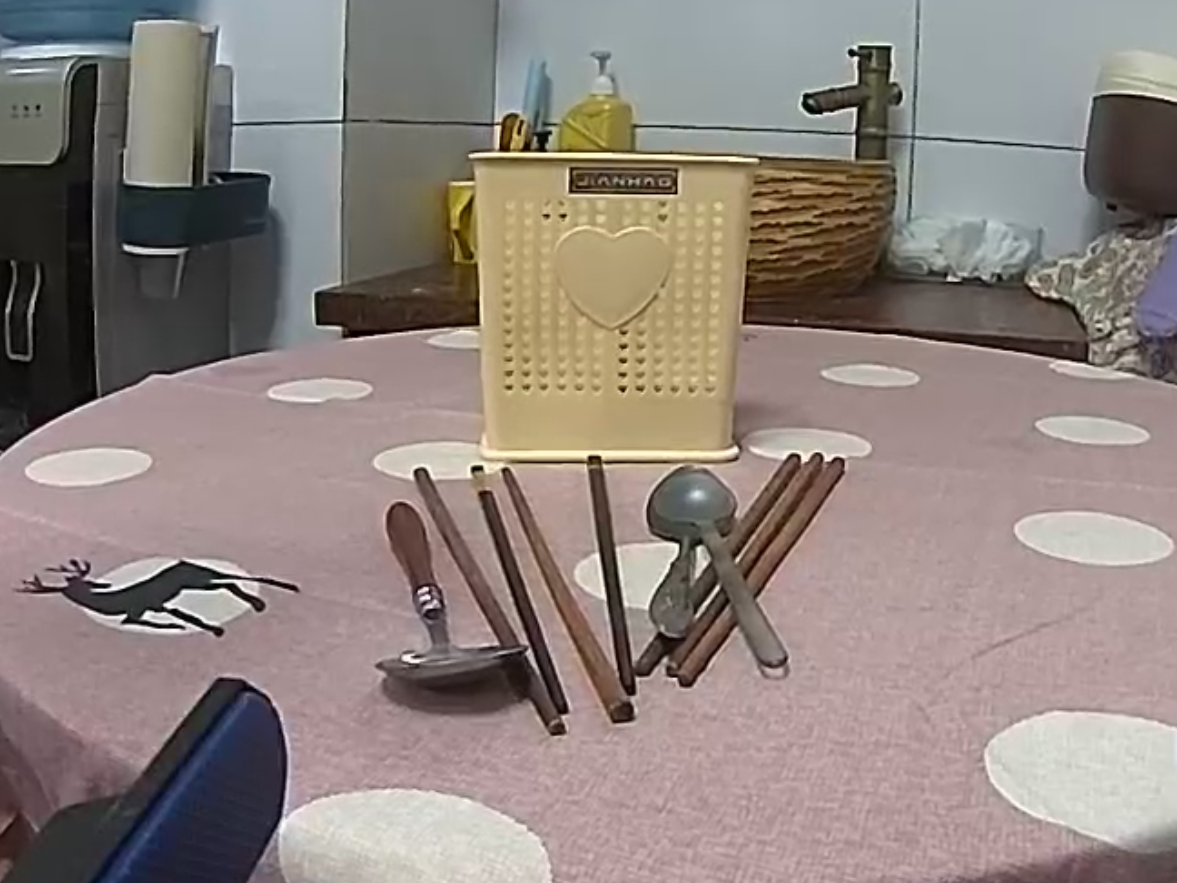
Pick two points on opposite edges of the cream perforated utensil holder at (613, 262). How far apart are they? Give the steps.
Physical size ≈ 13.2 cm
Edges: (480, 306), (741, 309)
Apparent size = √((741 − 480)² + (309 − 306)²) = 261 px
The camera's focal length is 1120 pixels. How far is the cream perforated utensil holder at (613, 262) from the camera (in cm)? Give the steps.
Distance = focal length × physical size ÷ apparent size = 1120 × 13.2 ÷ 261 = 56.6 cm
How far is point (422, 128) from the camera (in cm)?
136.1
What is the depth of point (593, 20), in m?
1.510
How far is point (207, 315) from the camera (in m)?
1.204
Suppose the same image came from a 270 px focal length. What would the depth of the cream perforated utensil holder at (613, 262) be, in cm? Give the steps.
Distance = focal length × physical size ÷ apparent size = 270 × 13.2 ÷ 261 = 13.7 cm
